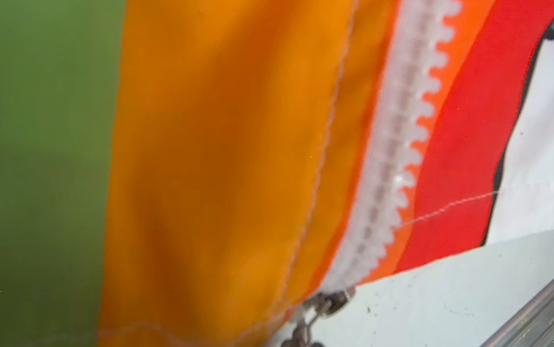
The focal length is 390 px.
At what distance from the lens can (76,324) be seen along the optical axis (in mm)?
70

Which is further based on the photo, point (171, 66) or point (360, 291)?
point (360, 291)

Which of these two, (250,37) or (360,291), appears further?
(360,291)

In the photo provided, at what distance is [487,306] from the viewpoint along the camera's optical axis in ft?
0.586

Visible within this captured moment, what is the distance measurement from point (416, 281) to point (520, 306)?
11.6 centimetres

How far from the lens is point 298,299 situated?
0.098 meters

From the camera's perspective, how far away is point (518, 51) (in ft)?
0.296

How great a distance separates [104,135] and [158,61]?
0.50 inches

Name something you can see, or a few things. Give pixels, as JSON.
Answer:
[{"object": "jacket", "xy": [218, 99]}]

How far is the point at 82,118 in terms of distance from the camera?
2.14 inches

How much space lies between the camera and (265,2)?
0.054 meters

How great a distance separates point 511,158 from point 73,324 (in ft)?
0.404

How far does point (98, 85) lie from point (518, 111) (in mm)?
106

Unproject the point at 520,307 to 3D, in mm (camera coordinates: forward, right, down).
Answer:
(205, 127, 65)

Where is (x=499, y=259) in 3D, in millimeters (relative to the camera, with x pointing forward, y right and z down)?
(163, 94, 33)

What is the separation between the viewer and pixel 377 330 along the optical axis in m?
0.130

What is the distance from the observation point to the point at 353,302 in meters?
0.115
